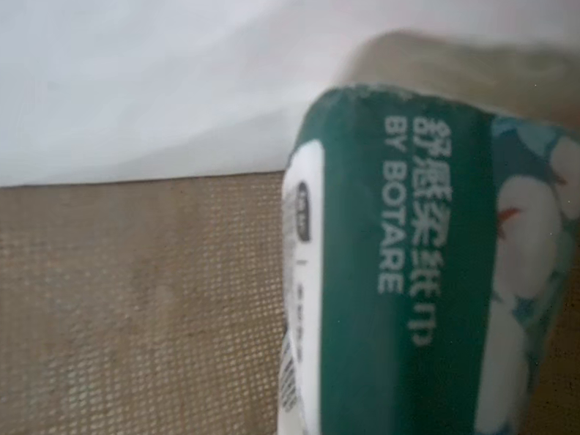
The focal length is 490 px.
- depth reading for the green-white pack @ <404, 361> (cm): 6.5
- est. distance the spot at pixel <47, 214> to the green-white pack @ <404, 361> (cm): 12.4
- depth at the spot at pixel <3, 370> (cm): 15.8
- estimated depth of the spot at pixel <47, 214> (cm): 15.8
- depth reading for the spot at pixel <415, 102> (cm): 5.8
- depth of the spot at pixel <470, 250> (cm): 6.4
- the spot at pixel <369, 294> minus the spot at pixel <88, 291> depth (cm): -9.9
